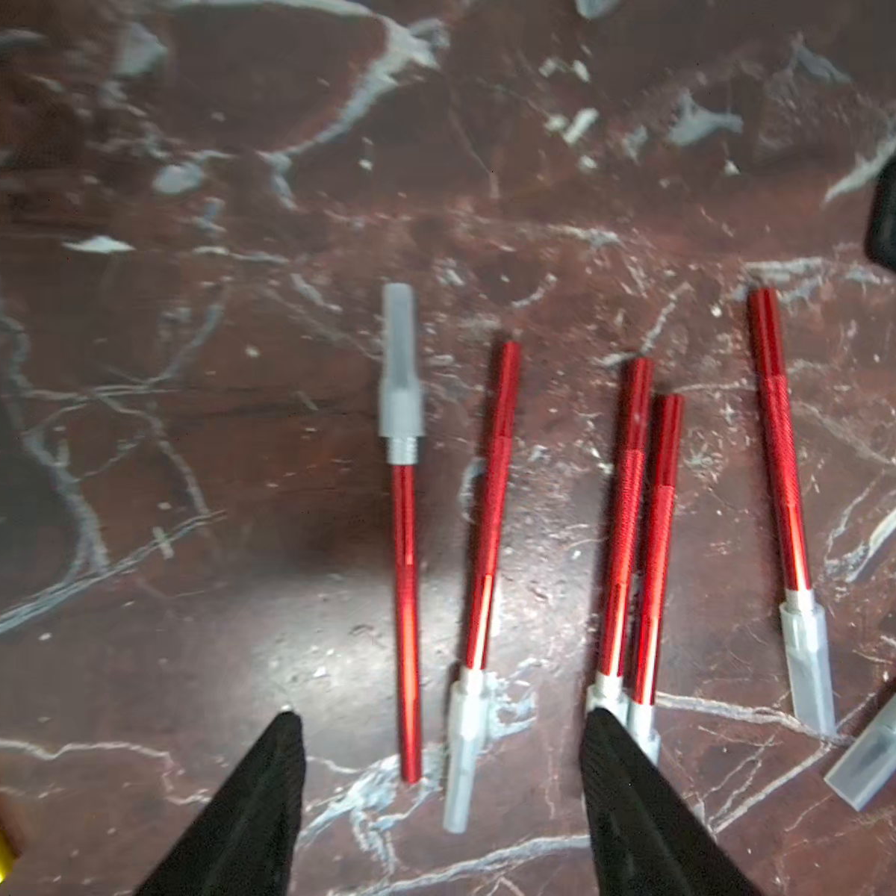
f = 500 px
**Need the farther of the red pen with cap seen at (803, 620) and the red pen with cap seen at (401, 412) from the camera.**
The red pen with cap seen at (803, 620)

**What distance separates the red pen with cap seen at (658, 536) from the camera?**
15.9 centimetres

